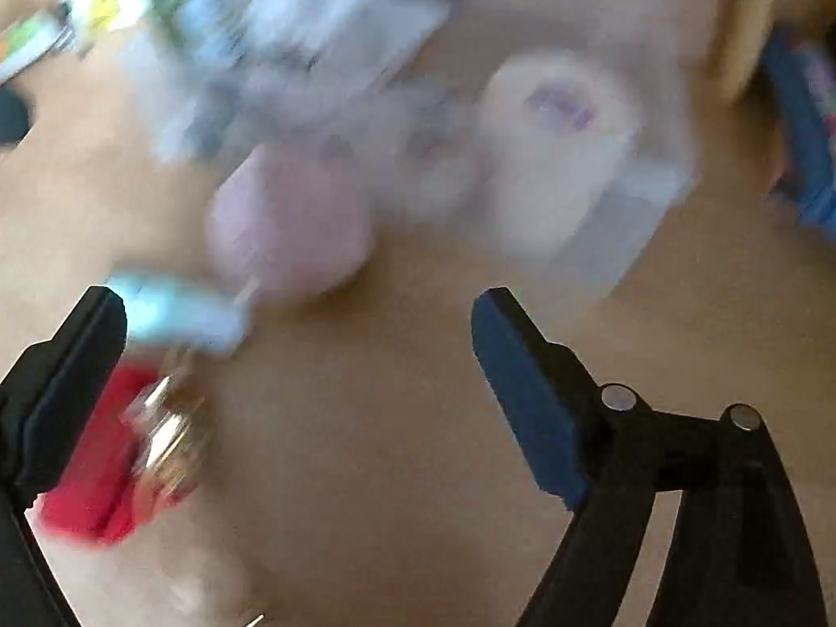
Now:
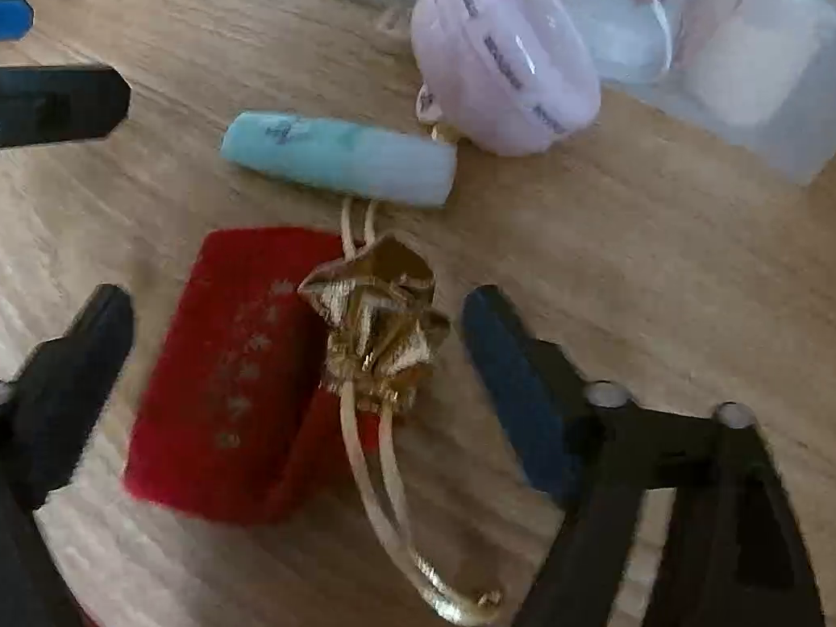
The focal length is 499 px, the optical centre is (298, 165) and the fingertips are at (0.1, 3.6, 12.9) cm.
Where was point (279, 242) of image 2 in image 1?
[122, 377]
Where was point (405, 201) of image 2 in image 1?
[206, 350]
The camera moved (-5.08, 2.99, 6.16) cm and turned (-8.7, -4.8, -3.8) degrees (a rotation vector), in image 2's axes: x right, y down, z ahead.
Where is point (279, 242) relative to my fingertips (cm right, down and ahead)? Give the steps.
In image 1: (122, 377)
Lens distortion: too large to triangulate
Estimated depth ~ 12.4 cm
Right of the camera = (x - centre x) * depth / focal length = (279 - 298) * 12.4 / 499 = -0.5 cm
Down from the camera = (y - centre y) * depth / focal length = (242 - 165) * 12.4 / 499 = 1.9 cm
Offset = (right, down, depth) - fingertips = (-0.5, 1.9, 12.4) - (0.1, 3.6, 12.9) = (-0.6, -1.7, -0.5) cm
Between the fingers? maybe
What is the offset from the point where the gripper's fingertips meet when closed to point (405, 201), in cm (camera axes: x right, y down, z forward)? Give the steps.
In image 1: (206, 350)
Lens distortion: small
With the camera's turn undone = (206, 350) rotated by (8.7, 4.8, 3.8) degrees = (243, 261)
Shift in x = 243 - 405 = -162 px
Pixels from centre = 243 - 298 = -55 px
Depth = (focal length * move right - pixels from centre * move ahead) / shift = (499 * (-5.08) - (-55) * 6.16) / (-162) = (-2534.92 - (-338.8)) / (-162) = -2196.12 / (-162) = 13.6 cm
Right of the camera = (x - centre x) * depth / focal length = (405 - 298) * 13.6 / 499 = 2.9 cm
Down from the camera = (y - centre y) * depth / focal length = (201 - 165) * 13.6 / 499 = 1.0 cm
Offset = (right, down, depth) - fingertips = (2.9, 1.0, 13.6) - (0.1, 3.6, 12.9) = (2.8, -2.6, 0.7) cm
Between the fingers? no
